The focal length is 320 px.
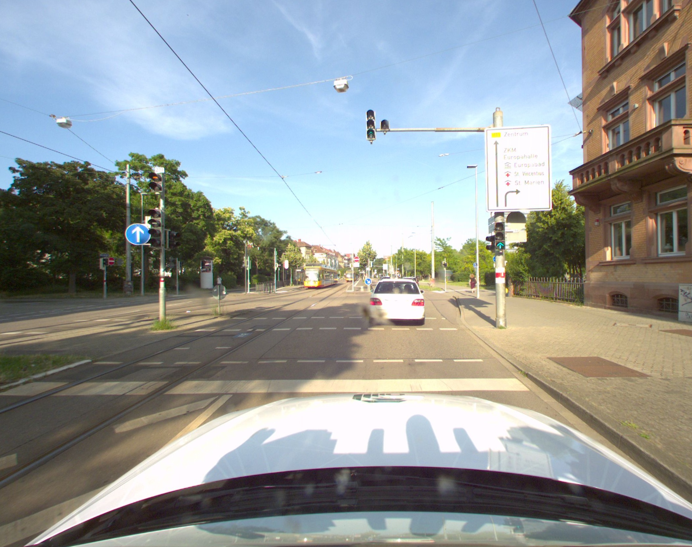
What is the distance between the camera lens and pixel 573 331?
7771 mm

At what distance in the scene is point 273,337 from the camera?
26.9 ft

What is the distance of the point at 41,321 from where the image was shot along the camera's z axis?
12.8 m

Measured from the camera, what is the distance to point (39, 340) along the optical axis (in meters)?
8.44

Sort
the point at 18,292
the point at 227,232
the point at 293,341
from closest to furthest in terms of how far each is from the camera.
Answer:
the point at 293,341
the point at 18,292
the point at 227,232

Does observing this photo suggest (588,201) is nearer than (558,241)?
Yes

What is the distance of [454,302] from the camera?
19411mm

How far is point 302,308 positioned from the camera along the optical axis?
52.6ft

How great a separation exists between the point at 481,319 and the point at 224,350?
8.13m

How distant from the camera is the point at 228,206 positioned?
49.6 metres

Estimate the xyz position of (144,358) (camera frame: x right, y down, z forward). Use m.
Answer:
(-3.82, 1.60, 6.51)

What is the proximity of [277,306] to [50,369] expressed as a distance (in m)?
11.7

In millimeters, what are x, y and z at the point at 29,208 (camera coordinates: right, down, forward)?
(-25291, -5178, 28221)

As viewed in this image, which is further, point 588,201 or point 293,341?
point 588,201

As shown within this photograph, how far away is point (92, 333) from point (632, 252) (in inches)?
669

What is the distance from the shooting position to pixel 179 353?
6.80 metres

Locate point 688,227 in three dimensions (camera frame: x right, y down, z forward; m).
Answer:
(9.96, -1.33, 8.41)

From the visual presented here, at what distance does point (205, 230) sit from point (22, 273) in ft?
51.6

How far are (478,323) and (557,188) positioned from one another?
178 inches

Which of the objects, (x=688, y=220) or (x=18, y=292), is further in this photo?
(x=18, y=292)

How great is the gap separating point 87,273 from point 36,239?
1295 cm

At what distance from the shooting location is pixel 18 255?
3196 cm

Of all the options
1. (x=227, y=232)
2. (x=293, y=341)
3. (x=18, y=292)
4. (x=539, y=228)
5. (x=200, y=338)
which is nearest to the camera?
(x=293, y=341)
